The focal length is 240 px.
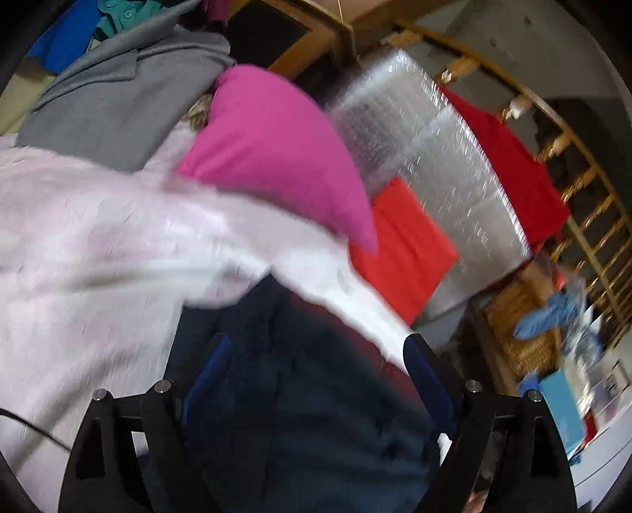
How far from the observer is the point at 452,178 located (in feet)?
2.40

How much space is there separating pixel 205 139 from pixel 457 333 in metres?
1.27

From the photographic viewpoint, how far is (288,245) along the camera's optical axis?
41.9 cm

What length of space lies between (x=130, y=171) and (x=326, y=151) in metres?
0.31

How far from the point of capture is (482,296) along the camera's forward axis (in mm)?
884

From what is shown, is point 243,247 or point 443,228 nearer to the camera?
point 243,247

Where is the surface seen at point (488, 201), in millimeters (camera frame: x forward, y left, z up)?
(726, -663, 265)

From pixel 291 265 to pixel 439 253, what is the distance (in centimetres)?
63.4

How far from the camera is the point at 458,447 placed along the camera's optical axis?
43mm

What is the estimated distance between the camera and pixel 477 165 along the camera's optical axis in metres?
0.67

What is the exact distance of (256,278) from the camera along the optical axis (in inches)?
13.98

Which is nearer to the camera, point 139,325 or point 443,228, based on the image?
point 139,325

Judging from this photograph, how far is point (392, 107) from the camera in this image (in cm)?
65.4

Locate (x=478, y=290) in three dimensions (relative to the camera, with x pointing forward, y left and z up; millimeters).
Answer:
(883, -711, -84)

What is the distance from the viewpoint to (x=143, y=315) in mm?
186

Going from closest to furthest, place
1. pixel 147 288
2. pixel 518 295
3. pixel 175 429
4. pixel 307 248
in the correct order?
pixel 175 429 → pixel 147 288 → pixel 307 248 → pixel 518 295

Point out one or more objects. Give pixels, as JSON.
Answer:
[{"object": "pale pink fleecy blanket", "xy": [99, 253]}]

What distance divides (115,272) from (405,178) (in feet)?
2.83
